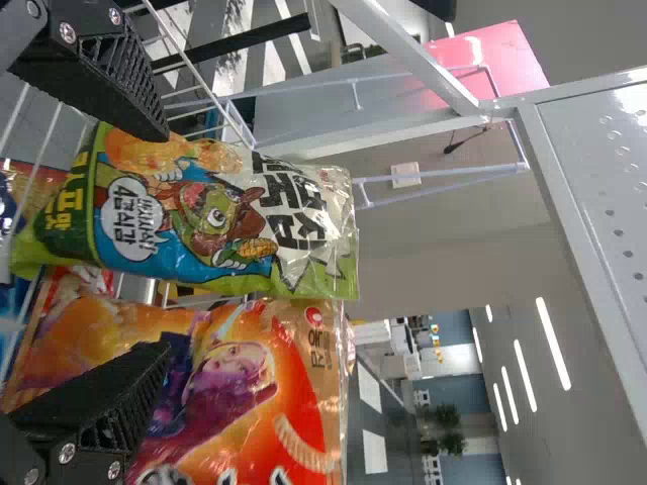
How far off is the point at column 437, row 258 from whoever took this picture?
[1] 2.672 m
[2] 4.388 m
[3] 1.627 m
3
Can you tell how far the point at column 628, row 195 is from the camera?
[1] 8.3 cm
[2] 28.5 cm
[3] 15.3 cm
2
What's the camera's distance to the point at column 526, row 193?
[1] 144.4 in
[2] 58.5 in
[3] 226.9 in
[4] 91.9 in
2
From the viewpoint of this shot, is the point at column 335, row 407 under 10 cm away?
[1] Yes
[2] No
2
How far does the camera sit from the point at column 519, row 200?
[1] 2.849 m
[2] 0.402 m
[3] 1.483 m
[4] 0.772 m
3
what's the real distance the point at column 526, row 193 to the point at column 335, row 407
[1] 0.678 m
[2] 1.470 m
2
